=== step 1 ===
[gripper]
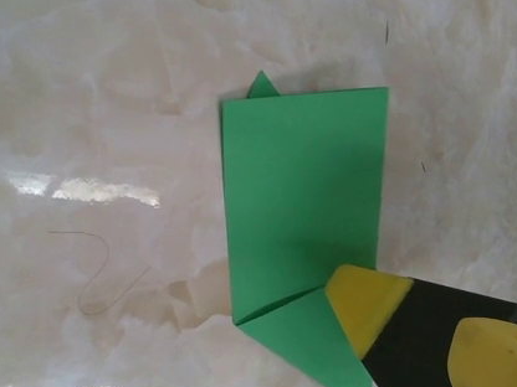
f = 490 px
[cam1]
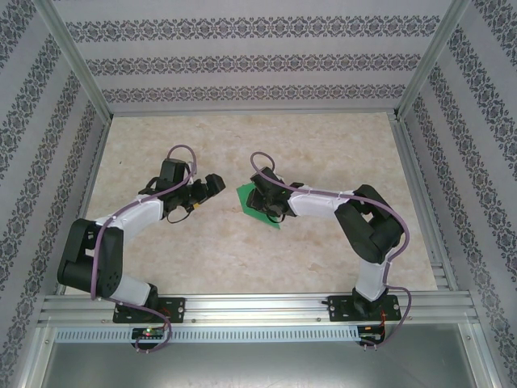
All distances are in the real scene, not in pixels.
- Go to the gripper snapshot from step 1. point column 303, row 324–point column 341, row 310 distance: 0.060 metres
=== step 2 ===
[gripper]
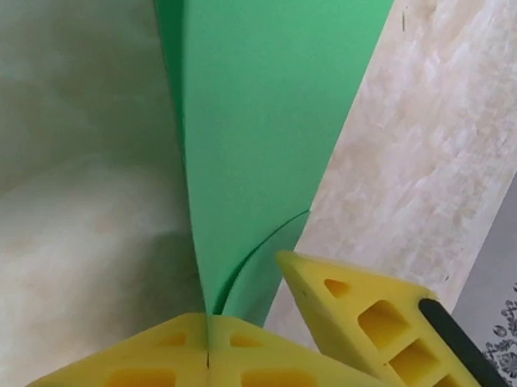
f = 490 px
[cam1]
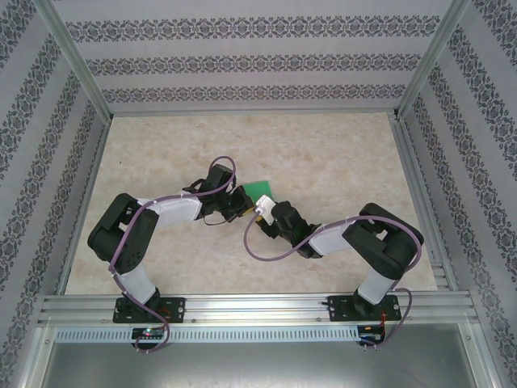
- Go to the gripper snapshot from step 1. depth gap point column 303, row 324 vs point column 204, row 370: 0.036 metres
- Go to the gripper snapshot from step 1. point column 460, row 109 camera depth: 0.371 metres
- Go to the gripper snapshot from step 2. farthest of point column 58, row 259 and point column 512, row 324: point column 512, row 324
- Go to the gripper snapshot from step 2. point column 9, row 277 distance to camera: 0.108 metres
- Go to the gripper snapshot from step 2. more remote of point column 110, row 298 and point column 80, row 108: point column 110, row 298
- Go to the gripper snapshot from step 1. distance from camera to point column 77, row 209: 0.155 metres
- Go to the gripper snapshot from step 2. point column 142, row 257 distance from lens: 0.140 metres
